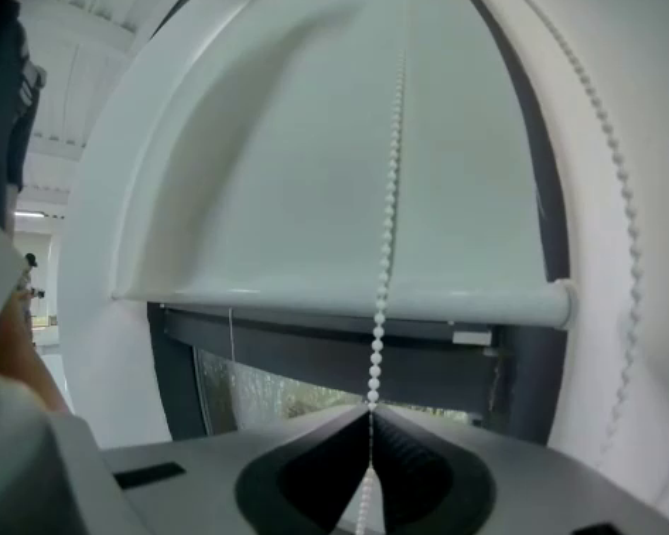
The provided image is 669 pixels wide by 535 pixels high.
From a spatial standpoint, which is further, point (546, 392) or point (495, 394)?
point (495, 394)

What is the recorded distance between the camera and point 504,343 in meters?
0.131

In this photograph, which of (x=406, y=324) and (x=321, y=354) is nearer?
(x=406, y=324)

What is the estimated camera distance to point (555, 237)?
9.6 cm

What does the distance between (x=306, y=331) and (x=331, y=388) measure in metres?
0.075

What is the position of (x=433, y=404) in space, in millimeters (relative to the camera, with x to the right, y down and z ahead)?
(93, 133, 166)

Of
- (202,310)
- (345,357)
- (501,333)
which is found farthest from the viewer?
(202,310)

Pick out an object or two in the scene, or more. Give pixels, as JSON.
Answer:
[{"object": "chain", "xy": [381, 306]}]

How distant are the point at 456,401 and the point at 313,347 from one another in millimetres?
170

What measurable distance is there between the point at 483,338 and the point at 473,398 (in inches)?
2.56

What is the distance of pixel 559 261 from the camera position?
0.303 feet

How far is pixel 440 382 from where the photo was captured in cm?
16.7

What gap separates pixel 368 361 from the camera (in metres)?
0.209

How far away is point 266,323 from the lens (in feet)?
0.912

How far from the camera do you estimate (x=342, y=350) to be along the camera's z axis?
0.226 m

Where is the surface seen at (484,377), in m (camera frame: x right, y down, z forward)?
(0.134, 0.098, 0.146)

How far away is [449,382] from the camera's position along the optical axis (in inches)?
6.40
